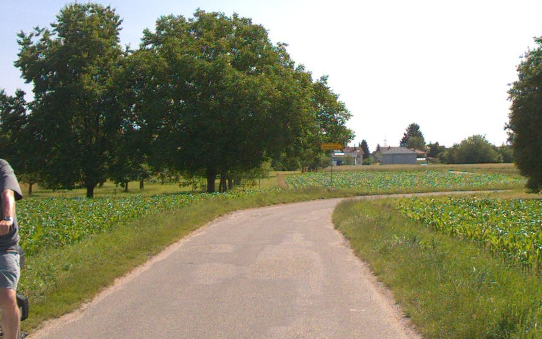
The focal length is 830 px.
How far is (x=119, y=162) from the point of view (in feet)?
193

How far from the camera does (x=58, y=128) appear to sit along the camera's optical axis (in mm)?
55766

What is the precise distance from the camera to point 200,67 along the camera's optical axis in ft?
175

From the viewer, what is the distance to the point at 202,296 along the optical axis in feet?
33.2

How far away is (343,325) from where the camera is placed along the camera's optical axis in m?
8.17

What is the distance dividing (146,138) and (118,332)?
50.6 meters

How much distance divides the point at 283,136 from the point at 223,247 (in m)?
37.1

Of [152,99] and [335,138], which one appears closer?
[152,99]

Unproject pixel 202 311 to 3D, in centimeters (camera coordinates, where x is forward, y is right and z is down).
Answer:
(905, -73, 147)

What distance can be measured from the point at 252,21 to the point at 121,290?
51.3 meters

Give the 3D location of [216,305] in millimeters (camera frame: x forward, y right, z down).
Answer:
(9375, -609, 1456)

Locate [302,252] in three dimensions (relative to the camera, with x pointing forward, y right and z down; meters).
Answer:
(15.10, 0.58, 1.43)

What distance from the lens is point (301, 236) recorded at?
1897cm

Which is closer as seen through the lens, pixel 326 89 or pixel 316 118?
pixel 316 118

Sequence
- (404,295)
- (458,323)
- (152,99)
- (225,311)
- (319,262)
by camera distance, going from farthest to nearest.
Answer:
(152,99) → (319,262) → (404,295) → (225,311) → (458,323)

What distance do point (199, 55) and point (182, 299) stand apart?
47483mm

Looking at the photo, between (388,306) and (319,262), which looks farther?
(319,262)

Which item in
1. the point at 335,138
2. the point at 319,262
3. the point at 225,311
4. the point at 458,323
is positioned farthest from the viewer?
the point at 335,138

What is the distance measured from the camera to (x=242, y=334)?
7.74 meters

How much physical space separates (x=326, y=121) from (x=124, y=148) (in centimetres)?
1509

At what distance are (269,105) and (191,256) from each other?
38.0 metres

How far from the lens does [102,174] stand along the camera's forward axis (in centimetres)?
5754

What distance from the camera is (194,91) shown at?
55.4 metres
